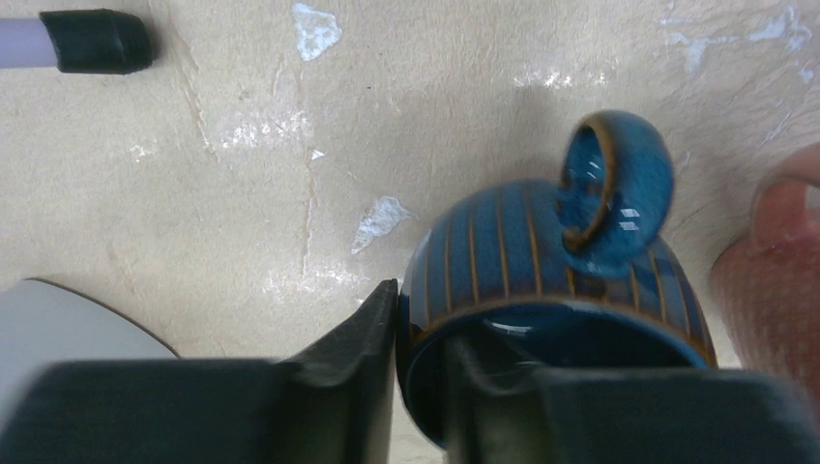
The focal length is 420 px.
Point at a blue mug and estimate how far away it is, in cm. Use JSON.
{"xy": [544, 263], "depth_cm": 9.5}
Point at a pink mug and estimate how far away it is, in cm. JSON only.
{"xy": [767, 268], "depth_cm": 13.0}
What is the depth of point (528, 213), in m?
0.106
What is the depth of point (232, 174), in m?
0.163
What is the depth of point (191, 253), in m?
0.178
